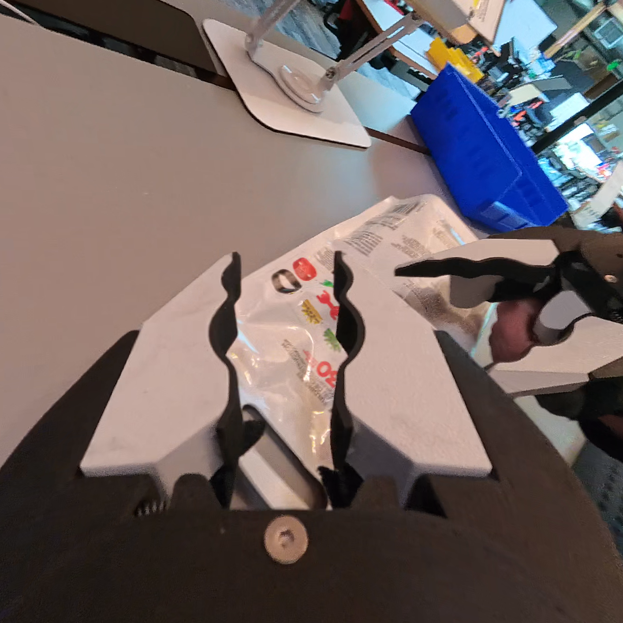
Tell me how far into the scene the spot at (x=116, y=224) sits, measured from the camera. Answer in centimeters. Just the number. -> 21.3
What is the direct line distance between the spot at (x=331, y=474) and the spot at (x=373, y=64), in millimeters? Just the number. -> 3010
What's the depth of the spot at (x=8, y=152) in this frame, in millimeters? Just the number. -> 189
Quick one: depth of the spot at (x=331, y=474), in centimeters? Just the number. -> 22.7
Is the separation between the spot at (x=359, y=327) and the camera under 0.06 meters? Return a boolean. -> False
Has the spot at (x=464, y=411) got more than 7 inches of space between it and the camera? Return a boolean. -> False
